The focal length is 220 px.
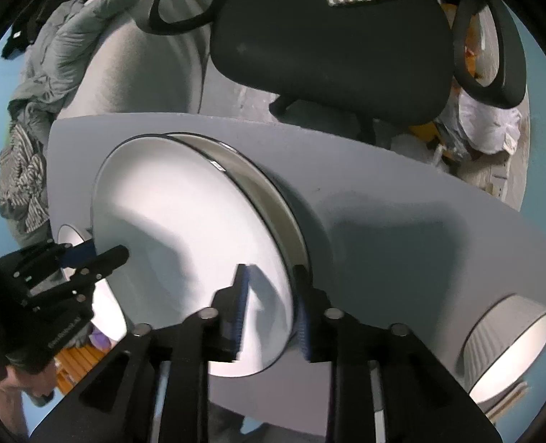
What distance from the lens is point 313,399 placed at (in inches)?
7.55

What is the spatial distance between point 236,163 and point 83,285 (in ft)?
0.432

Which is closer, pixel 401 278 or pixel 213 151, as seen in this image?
pixel 213 151

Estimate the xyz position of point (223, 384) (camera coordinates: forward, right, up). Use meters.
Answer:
(0.225, -0.062, -0.212)

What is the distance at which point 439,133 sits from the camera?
0.455 meters

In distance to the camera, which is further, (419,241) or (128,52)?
(128,52)

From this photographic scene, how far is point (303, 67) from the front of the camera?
0.300 m

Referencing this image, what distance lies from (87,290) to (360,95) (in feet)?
1.351

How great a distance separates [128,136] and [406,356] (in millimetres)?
238

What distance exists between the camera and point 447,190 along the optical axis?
10.9cm

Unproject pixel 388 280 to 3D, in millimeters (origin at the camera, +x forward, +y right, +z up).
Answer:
(136, 81, -41)

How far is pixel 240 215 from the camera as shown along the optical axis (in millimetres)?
116

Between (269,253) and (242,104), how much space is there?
857 mm

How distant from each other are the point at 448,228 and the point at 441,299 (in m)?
0.059

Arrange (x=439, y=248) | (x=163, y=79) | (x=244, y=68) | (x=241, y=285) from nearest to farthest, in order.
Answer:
(x=241, y=285)
(x=439, y=248)
(x=244, y=68)
(x=163, y=79)

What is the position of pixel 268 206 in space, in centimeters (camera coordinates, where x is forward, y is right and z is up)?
(10.3, -0.2, 0.7)

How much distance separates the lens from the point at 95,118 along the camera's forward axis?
6.63 inches

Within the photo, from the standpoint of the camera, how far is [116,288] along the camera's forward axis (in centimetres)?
15.3

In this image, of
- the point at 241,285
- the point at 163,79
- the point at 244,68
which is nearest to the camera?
the point at 241,285

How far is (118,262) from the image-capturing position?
14.4cm

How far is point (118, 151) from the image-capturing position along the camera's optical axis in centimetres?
10.6

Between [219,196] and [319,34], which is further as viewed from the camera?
[319,34]

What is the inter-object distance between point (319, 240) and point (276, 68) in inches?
12.73
